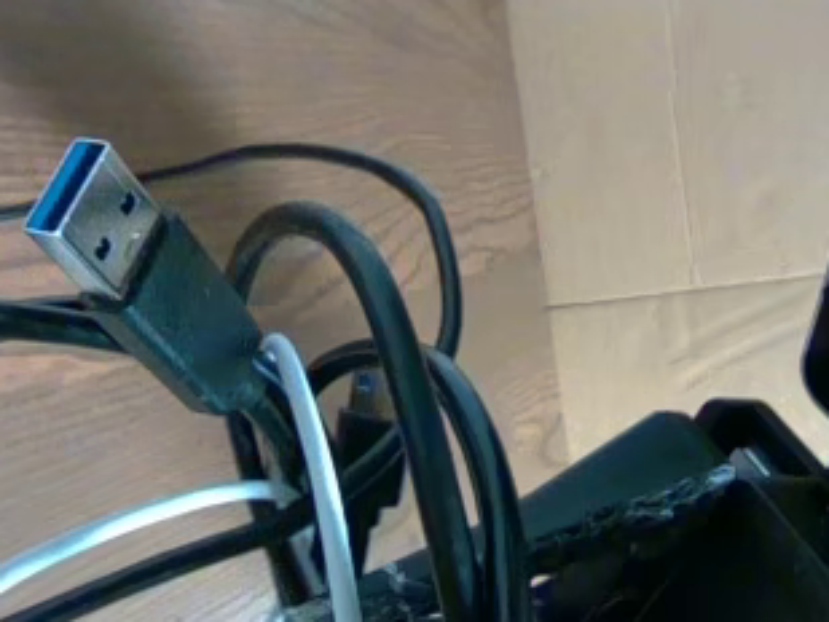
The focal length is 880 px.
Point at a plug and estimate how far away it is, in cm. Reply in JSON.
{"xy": [162, 301], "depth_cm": 11.8}
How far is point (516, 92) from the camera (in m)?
0.964
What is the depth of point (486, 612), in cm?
9.3
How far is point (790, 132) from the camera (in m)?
0.882
